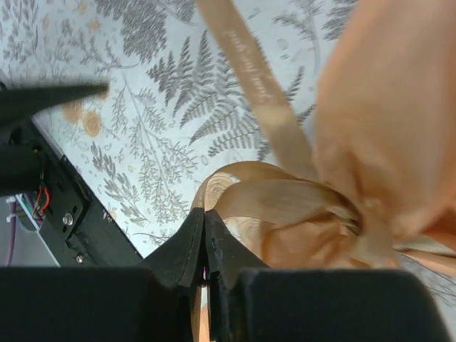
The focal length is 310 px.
Ignoring left-right and up-down, how far ahead of the fingers along the gripper's pointing direction is the peach-orange paper at <402, 189>, in centimetres?
about 0.6 cm
Is the peach-orange paper at <402, 189> located at the right of the gripper, in this picture? True or false?
true
